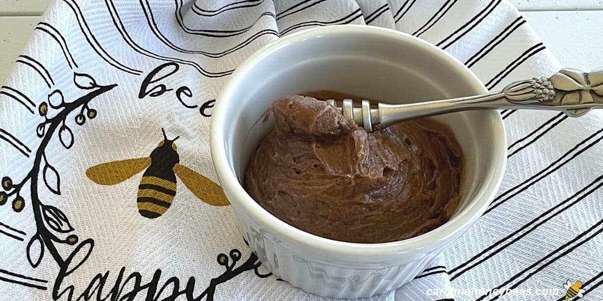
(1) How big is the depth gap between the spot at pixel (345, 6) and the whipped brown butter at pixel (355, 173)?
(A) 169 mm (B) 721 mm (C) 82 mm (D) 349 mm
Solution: C
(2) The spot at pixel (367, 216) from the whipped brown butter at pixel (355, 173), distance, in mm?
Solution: 14 mm
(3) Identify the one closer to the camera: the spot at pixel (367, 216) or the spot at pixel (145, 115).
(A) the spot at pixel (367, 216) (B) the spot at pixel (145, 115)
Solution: A
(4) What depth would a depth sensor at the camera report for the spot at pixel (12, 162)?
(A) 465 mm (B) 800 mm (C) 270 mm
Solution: C
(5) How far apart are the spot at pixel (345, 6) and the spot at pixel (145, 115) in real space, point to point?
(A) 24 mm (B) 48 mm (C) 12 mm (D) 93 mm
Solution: D
